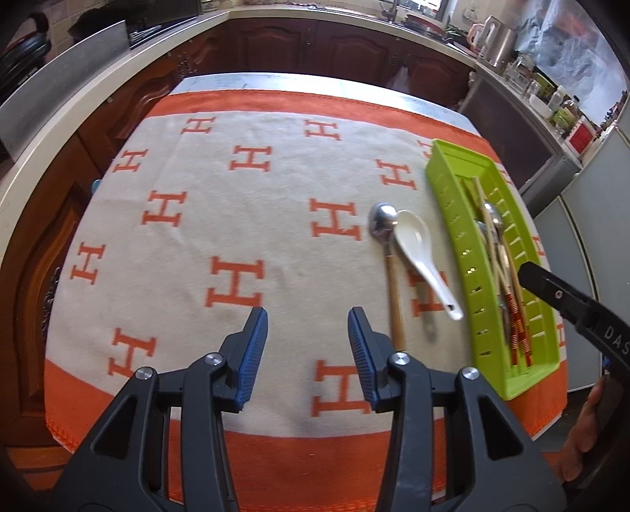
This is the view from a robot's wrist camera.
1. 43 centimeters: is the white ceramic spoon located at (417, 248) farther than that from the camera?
No.
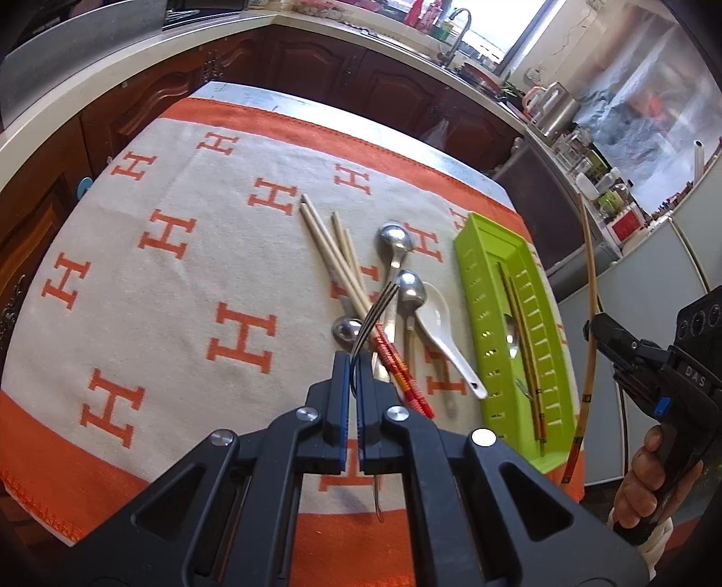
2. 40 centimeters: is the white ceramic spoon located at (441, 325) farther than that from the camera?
No.
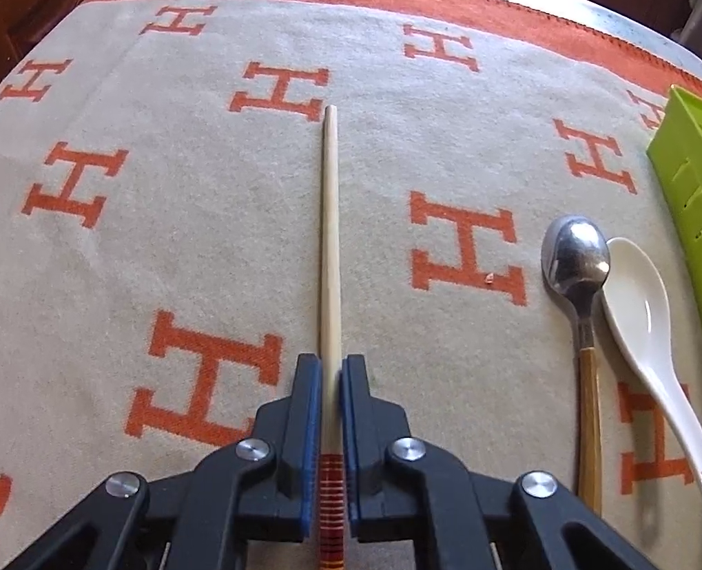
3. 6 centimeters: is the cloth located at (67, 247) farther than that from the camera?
Yes.
